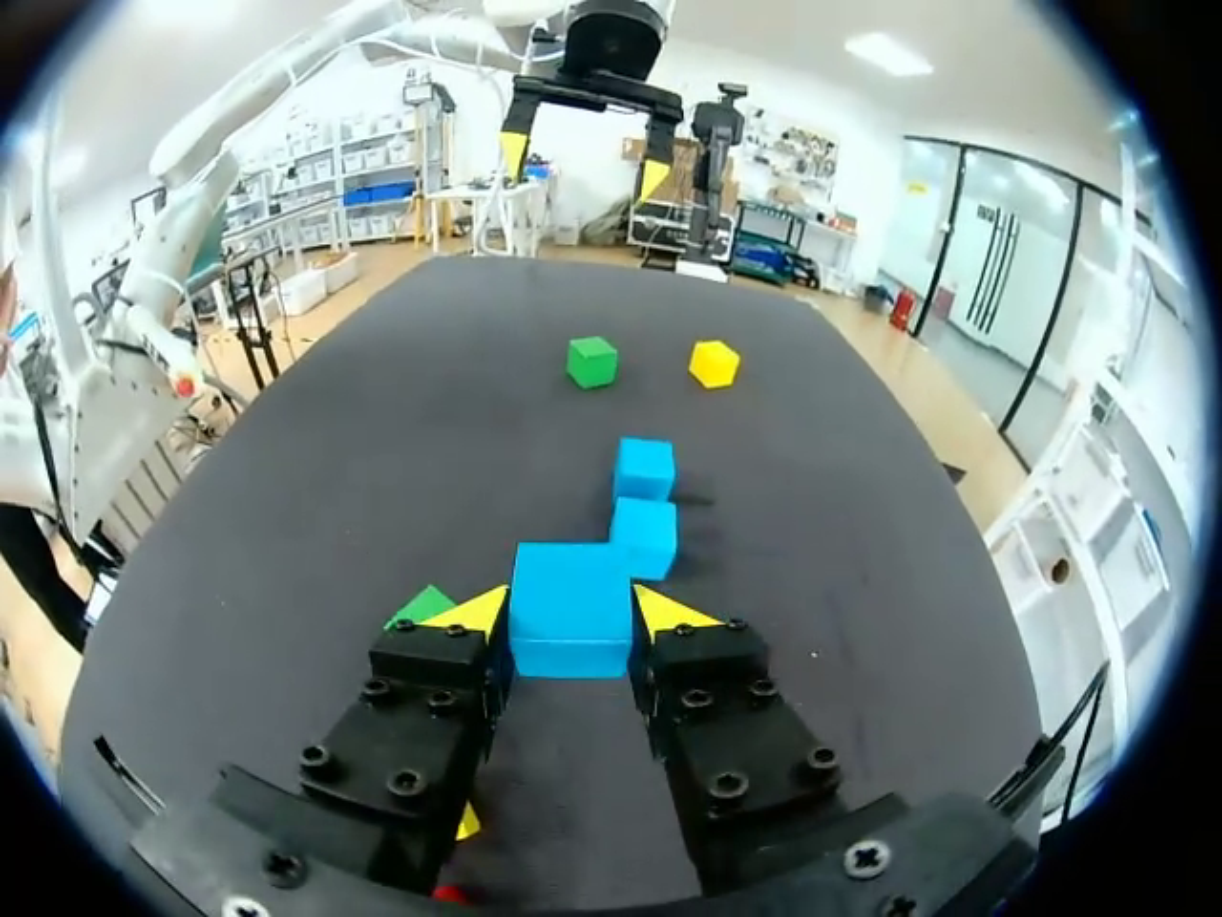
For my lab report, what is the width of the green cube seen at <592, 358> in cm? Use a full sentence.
Side to side, the width of the green cube seen at <592, 358> is about 4.0 cm.

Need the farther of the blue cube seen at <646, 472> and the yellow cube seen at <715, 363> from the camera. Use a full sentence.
Between the yellow cube seen at <715, 363> and the blue cube seen at <646, 472>, the one that lies farther from the camera is the yellow cube.

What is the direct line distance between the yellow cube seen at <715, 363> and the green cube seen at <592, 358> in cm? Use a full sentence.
The Euclidean distance from the yellow cube seen at <715, 363> to the green cube seen at <592, 358> measures 10.9 cm.

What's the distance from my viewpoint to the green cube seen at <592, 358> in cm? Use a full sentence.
The green cube seen at <592, 358> has a depth from the camera of 31.4 cm.

